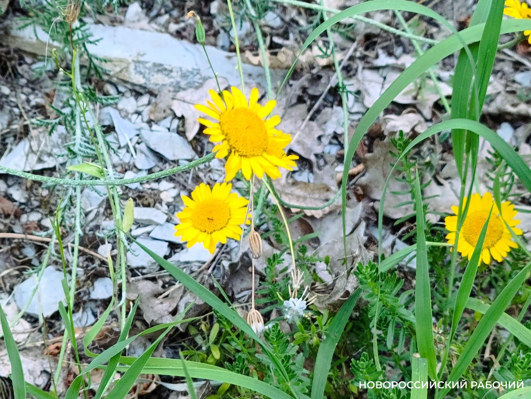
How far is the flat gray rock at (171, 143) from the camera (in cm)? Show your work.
Opposite edges: (142, 129), (190, 159)
True size ~ 2.8 cm
Size in the image = sqrt((190 - 142)**2 + (159 - 129)**2) = 57 px
Focal length ~ 1100 px
Distance from the camera = focal length * true size / size in the image = 1100 * 2.8 / 57 = 54.0 cm
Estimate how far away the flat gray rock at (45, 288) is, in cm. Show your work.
Opposite edges: (13, 295), (64, 295)
True size ~ 2.3 cm
Size in the image = 64 - 13 = 51 px
Distance from the camera = focal length * true size / size in the image = 1100 * 2.3 / 51 = 49.6 cm
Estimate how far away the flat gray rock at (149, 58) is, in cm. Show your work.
Opposite edges: (19, 25), (264, 90)
True size ~ 12.8 cm
Size in the image = sqrt((264 - 19)**2 + (90 - 25)**2) = 253 px
Distance from the camera = focal length * true size / size in the image = 1100 * 12.8 / 253 = 55.7 cm
